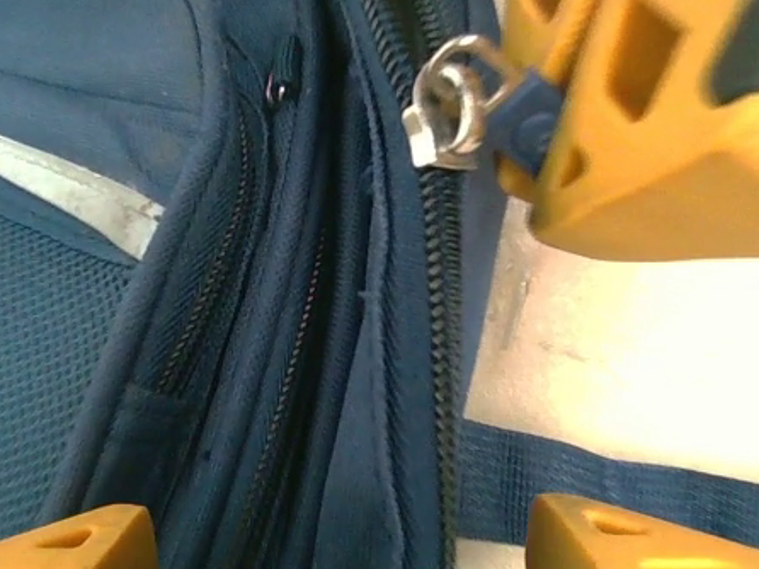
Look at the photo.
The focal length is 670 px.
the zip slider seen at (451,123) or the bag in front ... the zip slider
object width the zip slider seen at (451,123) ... 1.7 centimetres
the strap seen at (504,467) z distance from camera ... 16.2 centimetres
